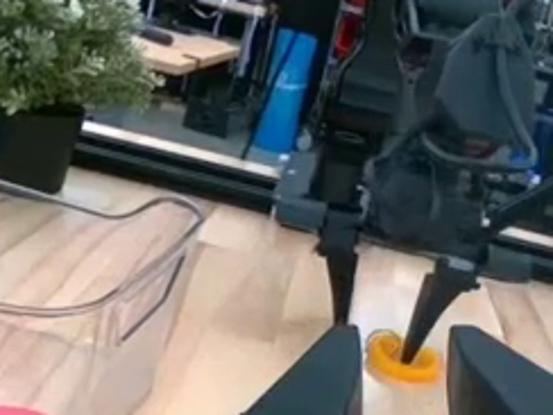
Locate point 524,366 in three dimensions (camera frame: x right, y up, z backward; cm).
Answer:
(3.0, -1.9, -8.6)

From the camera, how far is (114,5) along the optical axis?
25.16 inches

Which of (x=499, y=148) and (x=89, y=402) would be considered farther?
(x=499, y=148)

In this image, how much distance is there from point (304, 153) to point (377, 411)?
39.0cm

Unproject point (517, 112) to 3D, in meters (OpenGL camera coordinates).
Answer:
(0.137, 0.054, -0.408)

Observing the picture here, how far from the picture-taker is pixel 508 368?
0.085 meters

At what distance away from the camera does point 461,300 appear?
2.142 ft

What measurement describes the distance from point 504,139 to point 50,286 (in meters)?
0.317

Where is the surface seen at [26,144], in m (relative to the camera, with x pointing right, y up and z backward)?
(-0.215, 0.054, -0.660)

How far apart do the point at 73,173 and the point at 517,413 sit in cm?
73.2

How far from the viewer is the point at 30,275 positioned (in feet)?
1.719

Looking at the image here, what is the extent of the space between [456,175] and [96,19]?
340 millimetres

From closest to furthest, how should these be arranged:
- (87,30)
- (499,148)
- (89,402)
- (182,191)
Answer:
(89,402), (499,148), (87,30), (182,191)

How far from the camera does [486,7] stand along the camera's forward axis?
49.3cm

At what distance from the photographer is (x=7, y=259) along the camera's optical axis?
1.767 feet

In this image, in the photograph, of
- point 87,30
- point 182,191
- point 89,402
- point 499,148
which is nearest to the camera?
point 89,402

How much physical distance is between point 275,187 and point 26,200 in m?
0.261

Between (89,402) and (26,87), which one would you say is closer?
(89,402)

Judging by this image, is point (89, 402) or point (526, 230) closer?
point (89, 402)

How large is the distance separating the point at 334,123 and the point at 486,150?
0.298 meters

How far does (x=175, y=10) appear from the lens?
3.330 meters

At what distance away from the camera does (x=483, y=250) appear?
505 mm

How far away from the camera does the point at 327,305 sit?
589 mm
